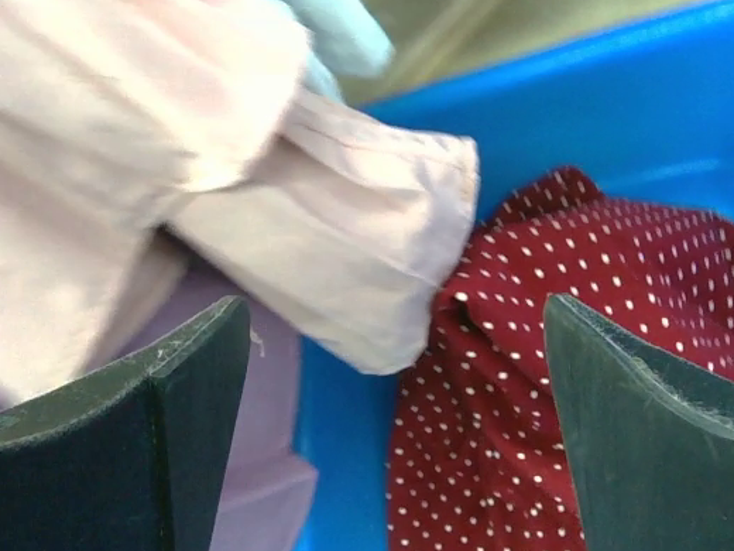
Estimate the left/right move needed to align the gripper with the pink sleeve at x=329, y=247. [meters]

Left: 0.02 meters.

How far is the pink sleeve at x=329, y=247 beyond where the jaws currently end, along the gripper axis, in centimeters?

4 centimeters.

